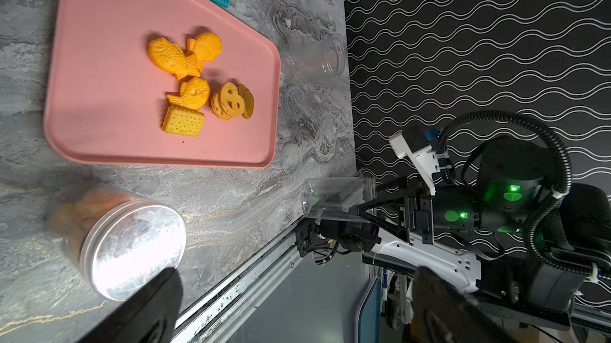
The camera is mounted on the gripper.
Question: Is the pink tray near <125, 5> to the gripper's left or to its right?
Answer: Left.

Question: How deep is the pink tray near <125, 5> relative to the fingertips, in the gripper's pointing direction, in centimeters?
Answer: 24.0 centimeters.

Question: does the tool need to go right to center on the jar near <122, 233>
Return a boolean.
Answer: False

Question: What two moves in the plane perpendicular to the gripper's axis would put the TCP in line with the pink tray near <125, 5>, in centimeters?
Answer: Left by 19.0 centimeters; up by 9.9 centimeters.

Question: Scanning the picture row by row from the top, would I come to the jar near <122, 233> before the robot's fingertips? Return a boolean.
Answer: True.

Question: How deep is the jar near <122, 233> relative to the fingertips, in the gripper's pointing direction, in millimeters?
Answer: 60 millimeters.

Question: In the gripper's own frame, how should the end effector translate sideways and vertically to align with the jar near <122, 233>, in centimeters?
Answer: Left by 12.0 centimeters; down by 3.6 centimeters.

